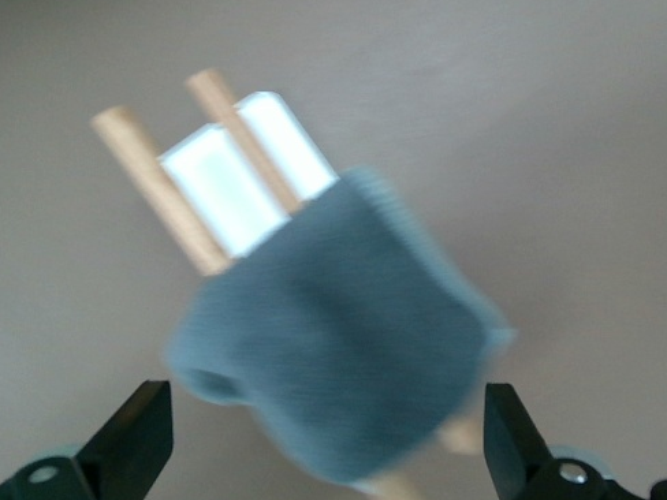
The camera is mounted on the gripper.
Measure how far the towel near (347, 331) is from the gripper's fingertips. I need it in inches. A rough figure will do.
Approx. 1 inch.
